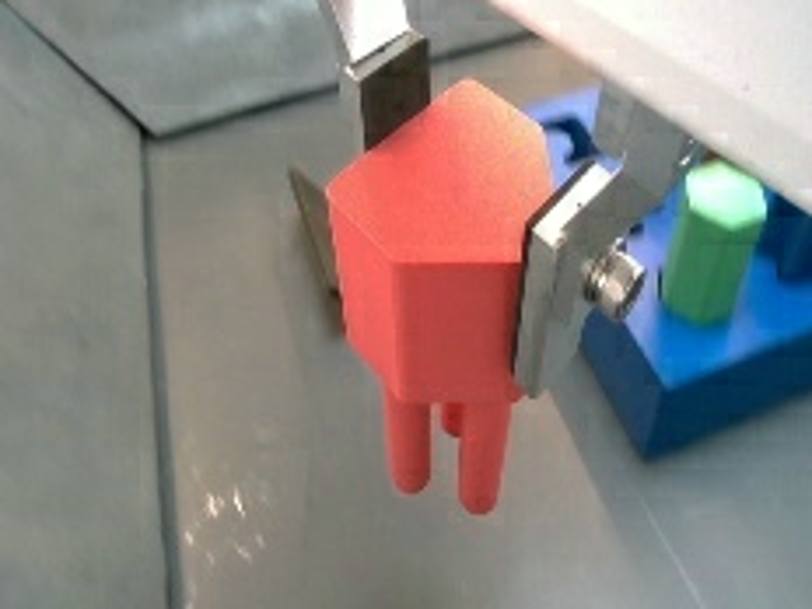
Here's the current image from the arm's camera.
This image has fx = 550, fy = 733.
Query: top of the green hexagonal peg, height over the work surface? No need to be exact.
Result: 100 mm
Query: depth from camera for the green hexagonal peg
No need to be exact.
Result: 265 mm
